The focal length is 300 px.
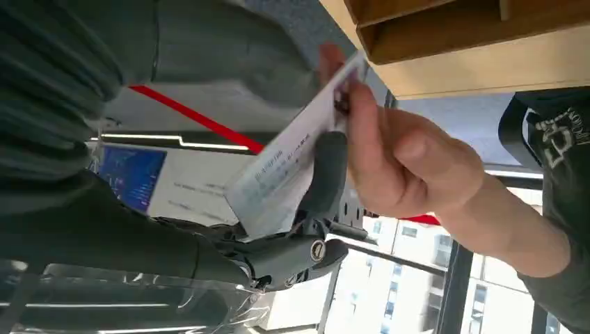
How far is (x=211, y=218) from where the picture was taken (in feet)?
12.895

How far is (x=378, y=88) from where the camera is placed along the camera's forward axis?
1.383 meters
